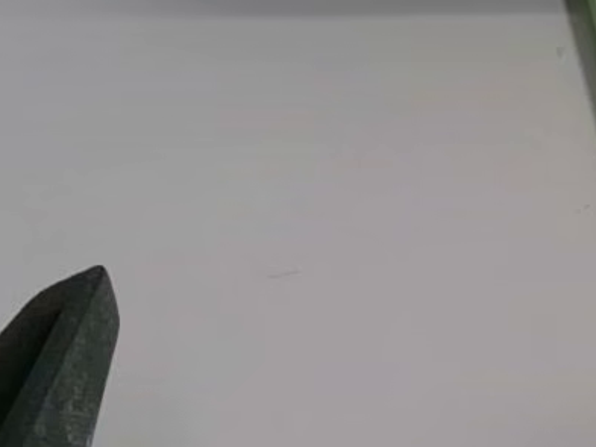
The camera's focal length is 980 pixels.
- Find the real distance, not the image one, between the point at (x=143, y=328) and the point at (x=358, y=181). Measure in centimeters. Return JSON.
- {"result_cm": 10.4}
- What depth does the camera see the point at (x=560, y=220) at? Measure in centimeters. Return JSON.
- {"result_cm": 39.1}
- Is the point at (x=143, y=328) in front of the point at (x=257, y=73), as seen from the camera? Return JSON.
- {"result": true}
- For this image, determine the depth of the point at (x=358, y=181). Measure in centimeters. Return JSON.
- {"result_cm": 39.7}
- What's the depth of the point at (x=219, y=364) in this frame? Measure in centimeters. Return JSON.
- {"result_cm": 35.2}
- How far apart, point to point, are the point at (x=558, y=153) and the point at (x=44, y=68)? Measure in centimeters. Return JSON.
- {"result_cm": 21.5}
- camera to the point at (x=558, y=153) distance pls
Measure in centimeters. Return JSON.
- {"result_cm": 40.9}
- What distance separates the point at (x=257, y=73) from the point at (x=219, y=364)? Measure in centimeters. Return JSON.
- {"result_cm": 13.4}
